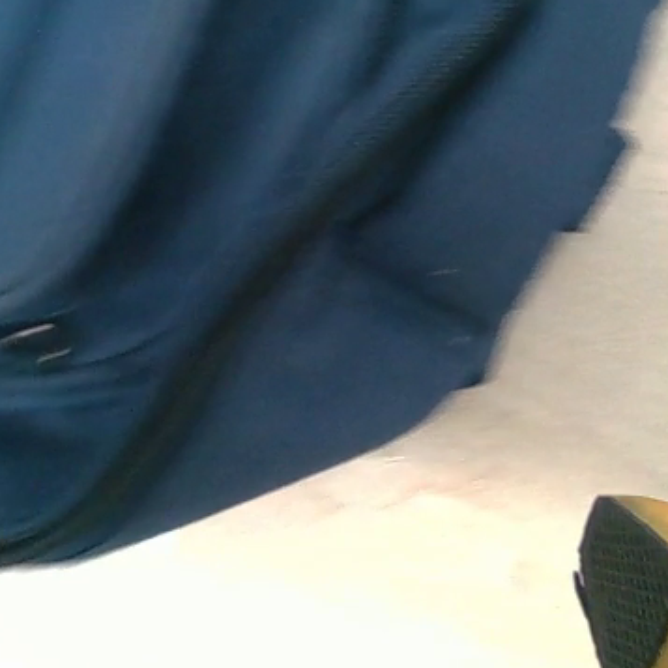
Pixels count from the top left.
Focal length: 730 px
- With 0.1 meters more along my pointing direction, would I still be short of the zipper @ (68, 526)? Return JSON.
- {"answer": false}
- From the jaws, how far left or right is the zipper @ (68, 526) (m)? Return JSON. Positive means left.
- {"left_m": 0.049}
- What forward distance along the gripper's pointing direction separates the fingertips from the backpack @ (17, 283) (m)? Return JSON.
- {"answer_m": 0.082}
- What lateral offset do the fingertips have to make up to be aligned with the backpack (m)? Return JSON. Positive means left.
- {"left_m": 0.060}
